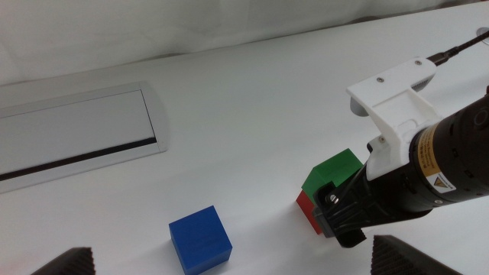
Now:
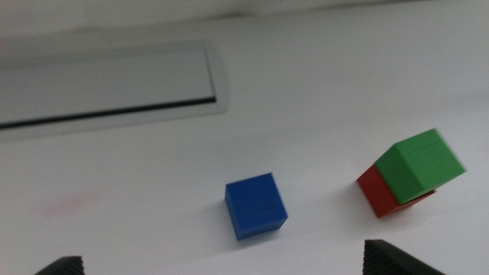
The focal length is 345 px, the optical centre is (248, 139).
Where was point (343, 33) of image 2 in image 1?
[271, 66]
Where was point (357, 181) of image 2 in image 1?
[296, 201]
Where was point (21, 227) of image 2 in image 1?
out of view
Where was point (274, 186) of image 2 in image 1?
[217, 218]
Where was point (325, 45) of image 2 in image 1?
[255, 78]
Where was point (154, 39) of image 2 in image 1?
[89, 86]
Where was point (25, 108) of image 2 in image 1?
out of view
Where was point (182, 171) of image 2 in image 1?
[126, 215]
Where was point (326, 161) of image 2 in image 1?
[266, 187]
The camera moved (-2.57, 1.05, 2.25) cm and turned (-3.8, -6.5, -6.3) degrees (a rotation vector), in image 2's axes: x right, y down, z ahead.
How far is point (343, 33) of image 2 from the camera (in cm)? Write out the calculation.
Same point in image 1: (271, 66)
Lens distortion: small
With the camera's turn undone = (271, 66) rotated by (3.8, 6.5, 6.3) degrees = (321, 46)
Disparity in x = 321 - 343 = -22 px
Pixels from centre = 321 - 248 = 73 px
Depth = (focal length · move right - pixels from centre · move ahead) / disparity = (345 · (-2.57) - 73 · 2.25) / (-22) = (-886.65 - 164.25) / (-22) = -1050.9 / (-22) = 47.8 cm
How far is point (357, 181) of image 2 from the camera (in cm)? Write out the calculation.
Same point in image 1: (296, 201)
Lens distortion: small
With the camera's turn undone = (296, 201) rotated by (3.8, 6.5, 6.3) degrees = (330, 186)
Disparity in x = 330 - 357 = -27 px
Pixels from centre = 330 - 248 = 82 px
Depth = (focal length · move right - pixels from centre · move ahead) / disparity = (345 · (-2.57) - 82 · 2.25) / (-27) = (-886.65 - 184.5) / (-27) = -1071.15 / (-27) = 39.7 cm
